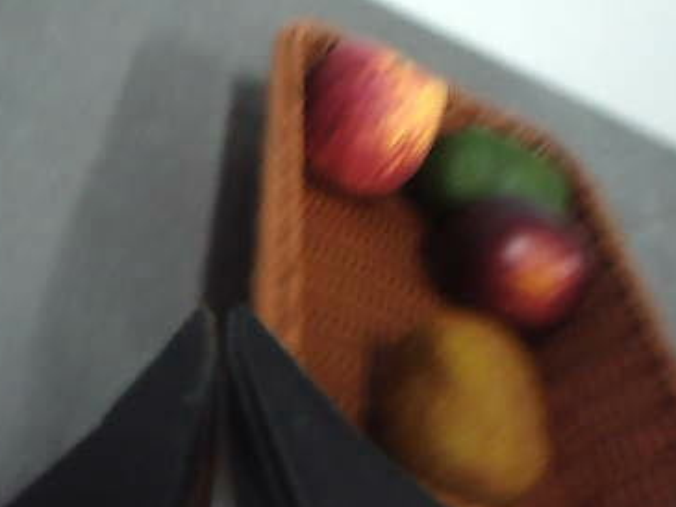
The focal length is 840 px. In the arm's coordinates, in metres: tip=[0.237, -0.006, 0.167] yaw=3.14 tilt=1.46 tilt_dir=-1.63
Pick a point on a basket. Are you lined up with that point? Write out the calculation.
Basket: at (321, 278)
Where the gripper would land if it went straight down: below the image
Error right in the image ≈ 0.100 m
Error up in the image ≈ 0.202 m
Image right, in the arm's axes = (cos(yaw), sin(yaw)) = (cos(3.14), sin(3.14)) = (-1.000, 0.002)
Image up, in the arm's axes = (-sin(yaw), cos(yaw)) = (-0.002, -1.000)
Move = error right × image right + error up × image up = 0.100 × (-1.000, 0.002) + 0.202 × (-0.002, -1.000) = (-0.100, -0.202) m
New position = tip + move = (0.237, -0.006) + (-0.100, -0.202) = (0.137, -0.208) m
Length of the move = √((-0.100)² + (-0.202)²) = 0.225 m
Lined up (within 0.02 m)? 0.225 ≥ 0.02, so no
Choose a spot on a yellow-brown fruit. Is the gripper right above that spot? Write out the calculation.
Yellow-brown fruit: at (467, 404)
Where the gripper would land if it went straight down: below the image
Error right in the image ≈ 0.130 m
Error up in the image ≈ 0.115 m
Image right, in the arm's axes = (cos(yaw), sin(yaw)) = (cos(3.14), sin(3.14)) = (-1.000, 0.002)
Image up, in the arm's axes = (-sin(yaw), cos(yaw)) = (-0.002, -1.000)
Move = error right × image right + error up × image up = 0.130 × (-1.000, 0.002) + 0.115 × (-0.002, -1.000) = (-0.130, -0.115) m
New position = tip + move = (0.237, -0.006) + (-0.130, -0.115) = (0.107, -0.121) m
Length of the move = √((-0.130)² + (-0.115)²) = 0.174 m
Lined up (within 0.02 m)? 0.174 ≥ 0.02, so no
